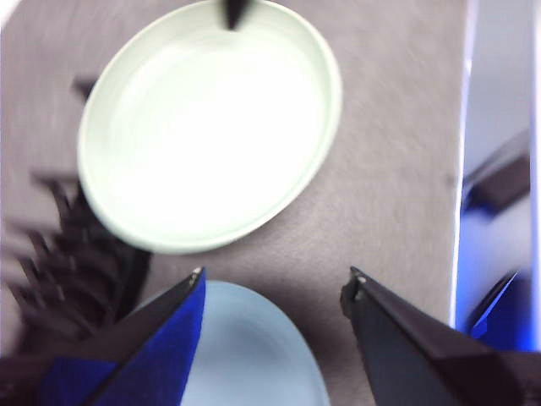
### Suppose the image is mirrored across its horizontal midline. Is the rack at (76, 254) then left or right of centre?
1. right 2. left
2

### Going by the picture, should the rack at (76, 254) be shifted right or left to make it less off-centre?
1. left 2. right
2

